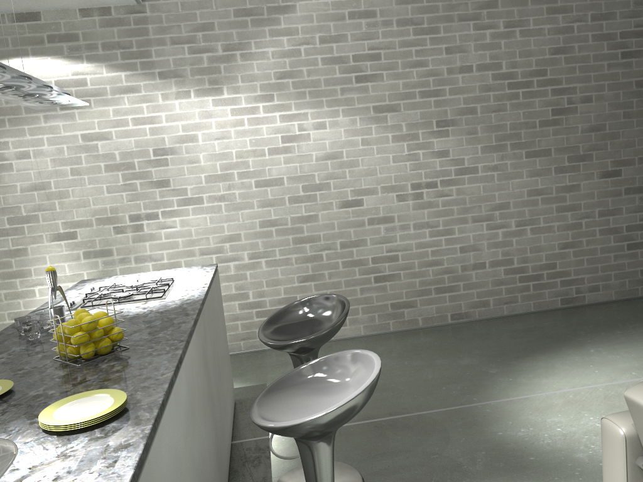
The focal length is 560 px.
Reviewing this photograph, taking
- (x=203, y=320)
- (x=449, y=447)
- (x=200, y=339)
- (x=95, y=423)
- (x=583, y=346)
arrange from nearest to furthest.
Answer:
1. (x=95, y=423)
2. (x=200, y=339)
3. (x=203, y=320)
4. (x=449, y=447)
5. (x=583, y=346)

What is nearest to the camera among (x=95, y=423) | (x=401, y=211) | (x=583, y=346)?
(x=95, y=423)

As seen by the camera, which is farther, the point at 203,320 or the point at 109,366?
the point at 203,320

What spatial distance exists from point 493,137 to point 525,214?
767 mm

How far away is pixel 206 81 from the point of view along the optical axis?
4.60 meters

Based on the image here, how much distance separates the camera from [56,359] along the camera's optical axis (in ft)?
6.53

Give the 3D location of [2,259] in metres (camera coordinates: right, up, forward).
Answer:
(-2.62, -0.15, 4.59)

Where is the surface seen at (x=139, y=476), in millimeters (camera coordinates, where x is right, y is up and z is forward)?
(-398, -513, 1214)

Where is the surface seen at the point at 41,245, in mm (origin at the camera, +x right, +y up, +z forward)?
(-2320, -34, 4609)

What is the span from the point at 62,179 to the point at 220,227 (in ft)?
4.38

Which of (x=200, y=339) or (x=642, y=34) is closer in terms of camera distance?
(x=200, y=339)

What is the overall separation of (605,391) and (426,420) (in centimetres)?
114

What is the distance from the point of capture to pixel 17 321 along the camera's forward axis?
2391mm

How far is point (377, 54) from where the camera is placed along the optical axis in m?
4.74

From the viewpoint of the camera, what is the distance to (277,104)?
4695 millimetres

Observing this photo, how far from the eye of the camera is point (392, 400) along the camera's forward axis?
3.64 meters

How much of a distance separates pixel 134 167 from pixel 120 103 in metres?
0.53

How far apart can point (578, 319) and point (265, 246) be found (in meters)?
2.80

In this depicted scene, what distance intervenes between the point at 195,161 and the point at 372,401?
8.00ft

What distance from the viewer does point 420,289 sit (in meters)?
5.04

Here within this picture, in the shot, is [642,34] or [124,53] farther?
[642,34]

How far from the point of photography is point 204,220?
4.74 meters

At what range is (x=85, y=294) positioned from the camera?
3.20 metres
